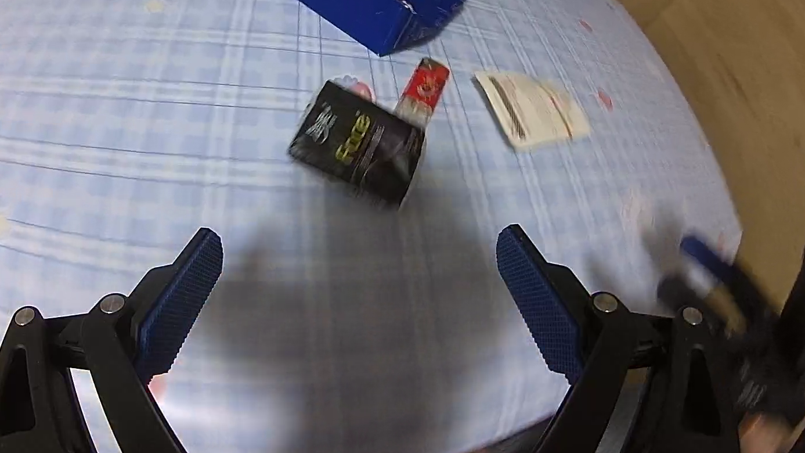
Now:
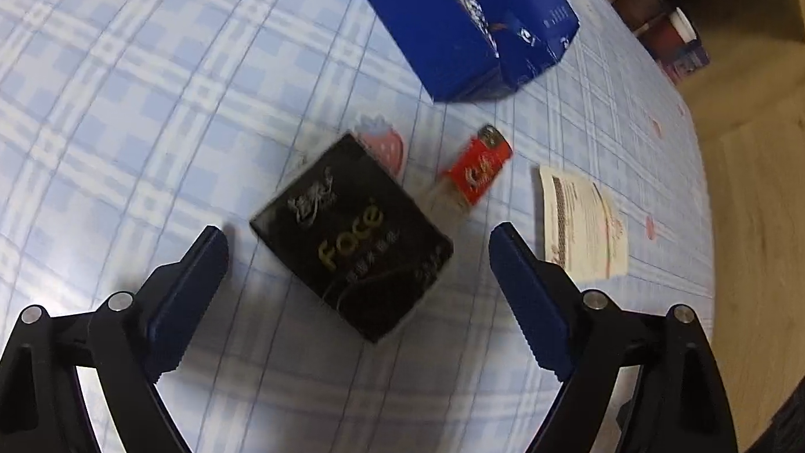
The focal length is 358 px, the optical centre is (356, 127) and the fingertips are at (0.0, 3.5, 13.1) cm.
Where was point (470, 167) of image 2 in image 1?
[420, 85]
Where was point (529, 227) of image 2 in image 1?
[483, 116]
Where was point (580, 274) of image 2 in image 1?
[540, 137]
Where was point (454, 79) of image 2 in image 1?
[386, 36]
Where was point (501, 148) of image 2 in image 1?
[439, 69]
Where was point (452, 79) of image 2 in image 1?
[385, 37]
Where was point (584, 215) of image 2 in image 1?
[528, 98]
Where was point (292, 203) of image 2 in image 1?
[310, 130]
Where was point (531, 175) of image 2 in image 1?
[473, 83]
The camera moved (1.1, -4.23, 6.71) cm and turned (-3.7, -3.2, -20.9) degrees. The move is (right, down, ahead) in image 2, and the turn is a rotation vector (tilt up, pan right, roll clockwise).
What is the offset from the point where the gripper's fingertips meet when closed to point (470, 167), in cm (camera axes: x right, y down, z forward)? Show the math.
Same point in image 1: (420, 85)
Lens distortion: small
With the camera's turn undone = (420, 85) rotated by (3.7, 3.2, 20.9) degrees = (456, 91)
Parallax in y = 91 − 167 = -76 px
Pixels from centre = 91 − 127 = -36 px
Depth = (focal length × move down − pixels from centre × move ahead) ÷ parallax = (358 × (-4.23) − (-36) × 6.71) ÷ (-76) = (-1514.34 − (-241.56)) ÷ (-76) = -1272.78 ÷ (-76) = 16.7 cm
Right of the camera ≈ 5.5 cm
Down from the camera ≈ 1.9 cm
Offset = (right, down, depth) − fingertips = (5.5, 1.9, 16.7) − (0.0, 3.5, 13.1) = (5.5, -1.6, 3.6) cm
If I closed now, would that point be between the fingertips? no
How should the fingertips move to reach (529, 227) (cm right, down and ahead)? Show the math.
Same point in image 1: (483, 116)
Lens distortion: too large to triangulate
Depth by eye ≈ 18.0 cm
Right of the camera ≈ 9.7 cm
Down from the camera ≈ 5.6 cm
Offset = (right, down, depth) − fingertips = (9.7, 5.6, 18.0) − (0.0, 3.5, 13.1) = (9.7, 2.1, 4.9) cm
If I closed now, would that point be between the fingertips? no
